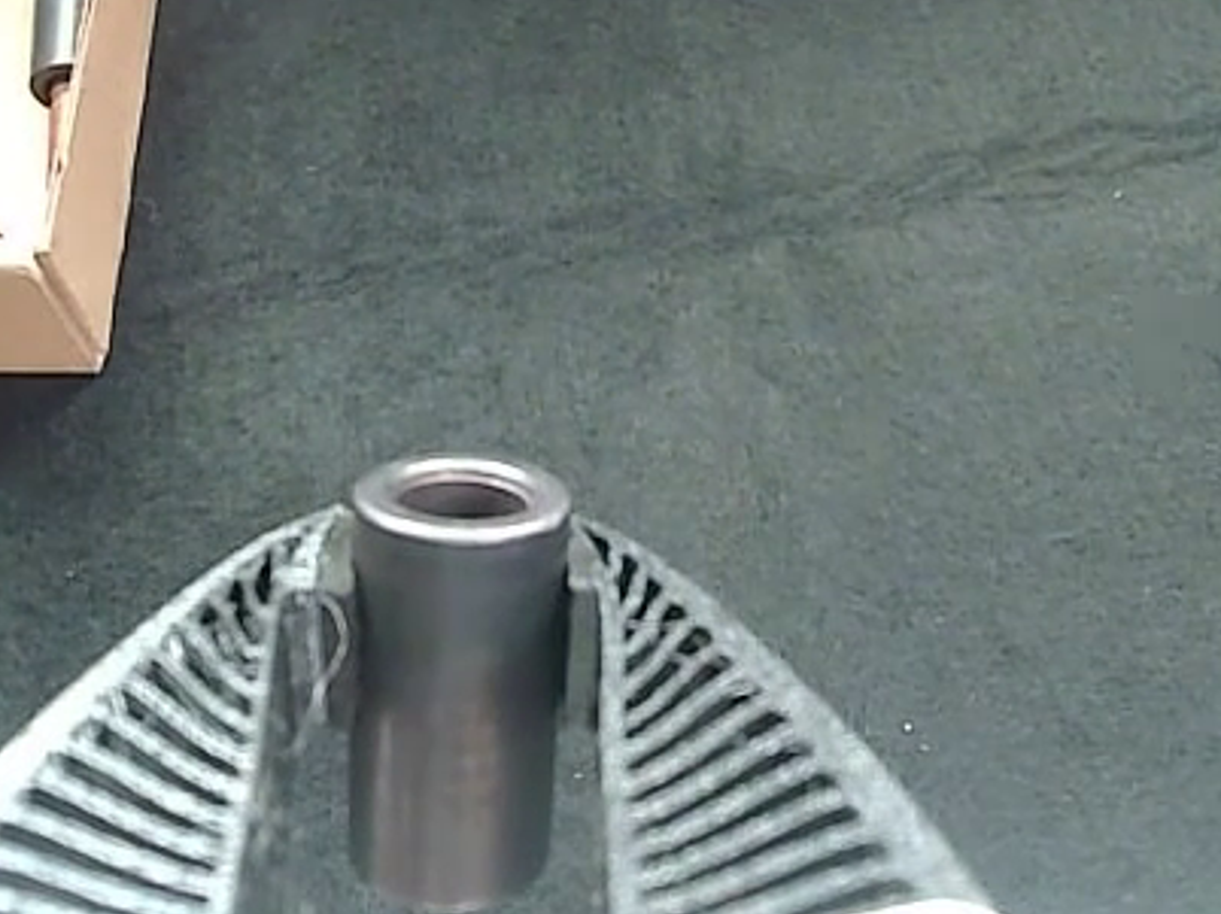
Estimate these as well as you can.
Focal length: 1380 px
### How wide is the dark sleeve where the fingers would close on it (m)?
0.018 metres

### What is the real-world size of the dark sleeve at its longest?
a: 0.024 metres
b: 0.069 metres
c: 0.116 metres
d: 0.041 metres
d

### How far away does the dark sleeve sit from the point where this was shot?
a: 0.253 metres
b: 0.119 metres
b

